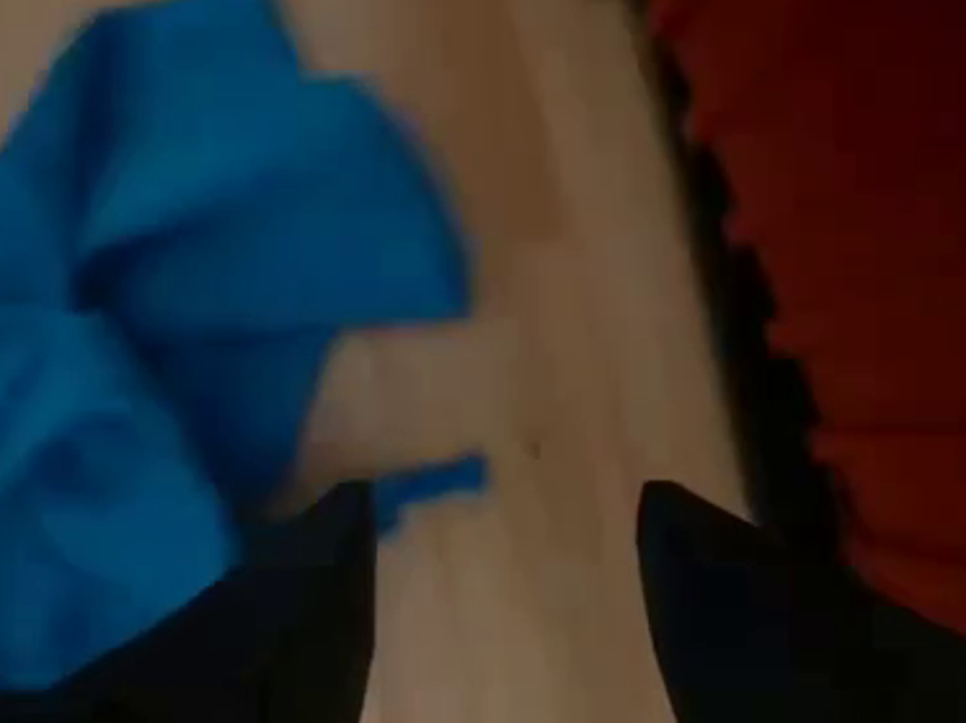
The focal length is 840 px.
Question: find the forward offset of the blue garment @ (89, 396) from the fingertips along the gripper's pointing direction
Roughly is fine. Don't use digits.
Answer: Nine centimetres.

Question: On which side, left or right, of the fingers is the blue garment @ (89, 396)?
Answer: Left.

